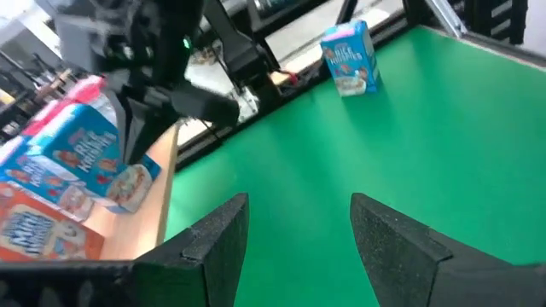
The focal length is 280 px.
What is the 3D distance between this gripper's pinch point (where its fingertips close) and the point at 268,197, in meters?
0.36

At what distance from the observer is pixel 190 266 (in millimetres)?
55

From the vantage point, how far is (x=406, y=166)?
1.235ft

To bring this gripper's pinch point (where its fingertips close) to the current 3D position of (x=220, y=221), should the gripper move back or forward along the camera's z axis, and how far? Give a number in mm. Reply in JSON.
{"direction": "back", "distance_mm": 31}

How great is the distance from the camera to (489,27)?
2.000 feet

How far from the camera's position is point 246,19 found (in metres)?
0.93

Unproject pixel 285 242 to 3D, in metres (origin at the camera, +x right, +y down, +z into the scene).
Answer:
(0.014, 0.122, 0.390)

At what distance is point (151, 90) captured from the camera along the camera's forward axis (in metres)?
0.26

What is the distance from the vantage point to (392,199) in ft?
1.16

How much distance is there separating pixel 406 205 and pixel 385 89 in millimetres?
243

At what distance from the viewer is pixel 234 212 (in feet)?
0.28

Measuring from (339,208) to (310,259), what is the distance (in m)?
0.08

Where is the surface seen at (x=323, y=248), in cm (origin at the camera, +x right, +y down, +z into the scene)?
(6.2, 11.9, 35.6)

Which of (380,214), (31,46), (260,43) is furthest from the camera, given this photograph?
(31,46)

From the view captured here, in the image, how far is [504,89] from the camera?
1.257ft

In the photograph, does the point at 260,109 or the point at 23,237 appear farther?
the point at 260,109

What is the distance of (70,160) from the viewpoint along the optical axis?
289 millimetres

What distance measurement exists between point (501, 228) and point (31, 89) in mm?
4384

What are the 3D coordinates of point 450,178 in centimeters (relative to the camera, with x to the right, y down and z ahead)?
(21.5, 2.8, 33.6)

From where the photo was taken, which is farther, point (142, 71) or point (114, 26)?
point (142, 71)

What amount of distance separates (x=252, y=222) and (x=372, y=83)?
12.66 inches

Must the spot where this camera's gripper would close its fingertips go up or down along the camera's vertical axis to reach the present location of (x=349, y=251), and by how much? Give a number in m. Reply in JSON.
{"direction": "down", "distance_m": 0.098}

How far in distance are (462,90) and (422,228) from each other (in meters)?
0.44

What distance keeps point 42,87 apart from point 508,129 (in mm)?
4442

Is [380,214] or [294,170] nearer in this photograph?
[380,214]

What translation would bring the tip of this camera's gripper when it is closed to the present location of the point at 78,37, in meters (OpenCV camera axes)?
(-0.152, -0.105, 0.088)

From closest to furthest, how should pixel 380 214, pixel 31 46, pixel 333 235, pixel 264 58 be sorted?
pixel 380 214
pixel 333 235
pixel 264 58
pixel 31 46
